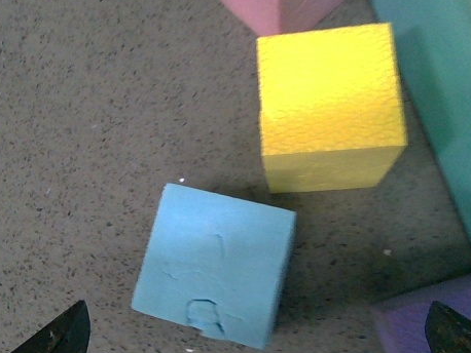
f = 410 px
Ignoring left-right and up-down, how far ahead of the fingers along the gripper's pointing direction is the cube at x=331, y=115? 9.5 cm.
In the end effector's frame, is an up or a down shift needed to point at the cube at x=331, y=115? Up.
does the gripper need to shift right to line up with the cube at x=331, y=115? Yes.
